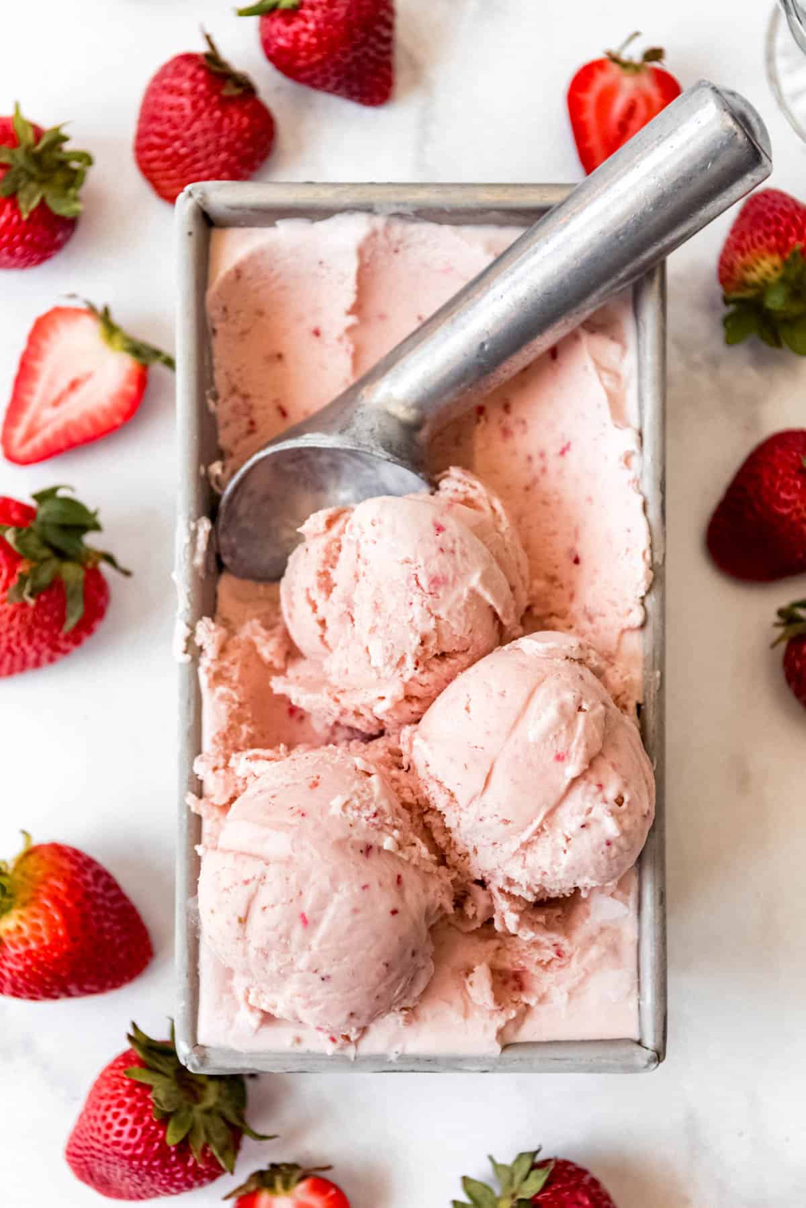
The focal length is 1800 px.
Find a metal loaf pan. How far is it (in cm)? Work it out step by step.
Pixel: (199, 605)
Endpoints: (332, 189), (477, 1070)
Apparent span = sqrt((477 - 332)^2 + (1070 - 189)^2) = 893 px
Actual span ≈ 23.1 cm
Depth = focal length * actual span / apparent span = 1800 * 23.1 / 893 = 46.6 cm
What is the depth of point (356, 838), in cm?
43.4
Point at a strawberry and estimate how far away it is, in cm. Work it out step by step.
Pixel: (157, 1125)
Endpoints: (66, 1151), (244, 1098)
Apparent span = sqrt((244 - 66)^2 + (1151 - 1098)^2) = 186 px
Actual span ≈ 5.3 cm
Depth = focal length * actual span / apparent span = 1800 * 5.3 / 186 = 51.3 cm
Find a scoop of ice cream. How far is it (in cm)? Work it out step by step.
Pixel: (322, 894)
Endpoints: (293, 754), (353, 1037)
Apparent span = sqrt((353 - 293)^2 + (1037 - 754)^2) = 289 px
Actual span ≈ 7.0 cm
Depth = focal length * actual span / apparent span = 1800 * 7.0 / 289 = 43.6 cm
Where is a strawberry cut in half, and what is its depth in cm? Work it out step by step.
Pixel: (616, 101)
Endpoints: (577, 149), (661, 50)
Apparent span = sqrt((661 - 577)^2 + (149 - 50)^2) = 130 px
Actual span ≈ 3.8 cm
Depth = focal length * actual span / apparent span = 1800 * 3.8 / 130 = 52.6 cm
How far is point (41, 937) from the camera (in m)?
0.512
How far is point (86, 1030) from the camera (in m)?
0.539
